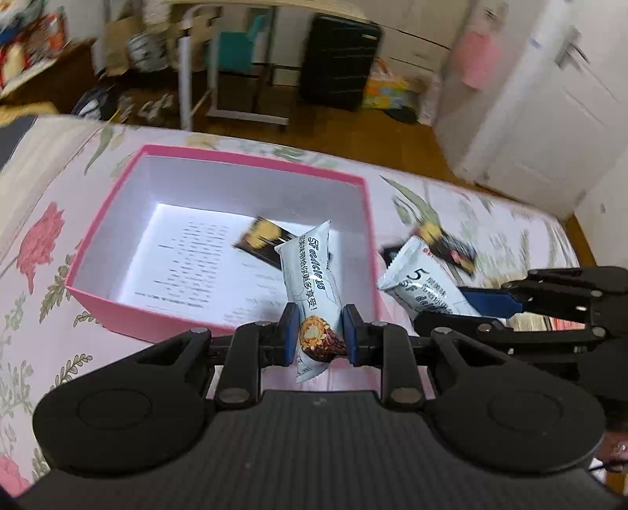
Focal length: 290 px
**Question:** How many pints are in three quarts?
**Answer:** There are six pints in three quarts.

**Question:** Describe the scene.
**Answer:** A black gripper holds a white snack packet near an open pink box with a dark packet inside. More packets lie to the right on a floral cloth, near another black gripper. Behind are a desk, a black suitcase and a white door in a room with a wooden floor.

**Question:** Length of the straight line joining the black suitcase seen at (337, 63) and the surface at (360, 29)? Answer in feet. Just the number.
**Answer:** 0.8

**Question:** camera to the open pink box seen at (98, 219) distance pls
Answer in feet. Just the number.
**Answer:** 0.8

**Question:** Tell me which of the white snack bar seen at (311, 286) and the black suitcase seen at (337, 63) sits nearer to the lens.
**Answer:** white snack bar

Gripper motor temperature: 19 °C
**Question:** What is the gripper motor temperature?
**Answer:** The gripper motor temperature reads 19 °C.

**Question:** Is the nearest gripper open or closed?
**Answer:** It is closed around a small white snack packet.

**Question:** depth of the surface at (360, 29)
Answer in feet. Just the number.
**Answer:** 3.7

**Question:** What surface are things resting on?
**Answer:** They are on a surface covered with a white floral cloth.

